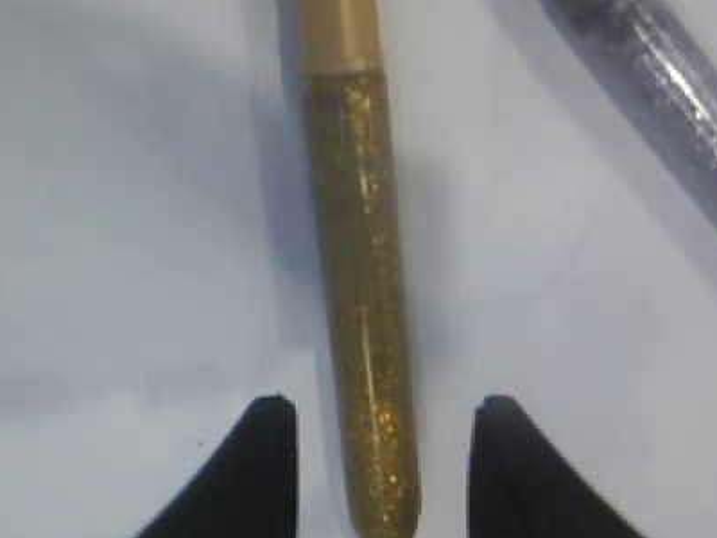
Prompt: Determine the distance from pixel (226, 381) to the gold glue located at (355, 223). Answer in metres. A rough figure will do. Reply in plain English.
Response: In the real scene, pixel (226, 381) and the gold glue located at (355, 223) are separated by 0.04 metres, point to point.

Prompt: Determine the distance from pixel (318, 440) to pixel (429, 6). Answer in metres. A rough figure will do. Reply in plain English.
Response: In the real scene, pixel (318, 440) and pixel (429, 6) are separated by 0.08 metres, point to point.

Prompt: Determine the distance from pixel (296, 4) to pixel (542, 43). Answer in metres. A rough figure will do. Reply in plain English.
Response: In the real scene, pixel (296, 4) and pixel (542, 43) are separated by 0.04 metres, point to point.

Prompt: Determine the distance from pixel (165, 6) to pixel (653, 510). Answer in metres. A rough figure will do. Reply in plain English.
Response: In the real scene, pixel (165, 6) and pixel (653, 510) are separated by 0.14 metres, point to point.

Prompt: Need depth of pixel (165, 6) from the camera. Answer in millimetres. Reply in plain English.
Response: The camera sees pixel (165, 6) at a depth of 142 millimetres.

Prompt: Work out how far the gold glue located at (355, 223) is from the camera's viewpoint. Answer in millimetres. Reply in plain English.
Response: The range from the camera to the gold glue located at (355, 223) is 148 millimetres.

